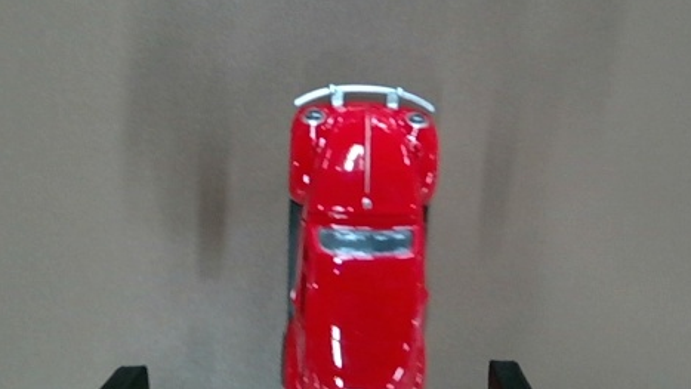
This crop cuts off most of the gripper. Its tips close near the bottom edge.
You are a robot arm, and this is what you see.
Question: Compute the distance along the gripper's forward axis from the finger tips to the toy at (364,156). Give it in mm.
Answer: 5

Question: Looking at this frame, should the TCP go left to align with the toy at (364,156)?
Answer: nope

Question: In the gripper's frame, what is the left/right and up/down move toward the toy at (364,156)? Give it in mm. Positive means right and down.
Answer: 12, -63

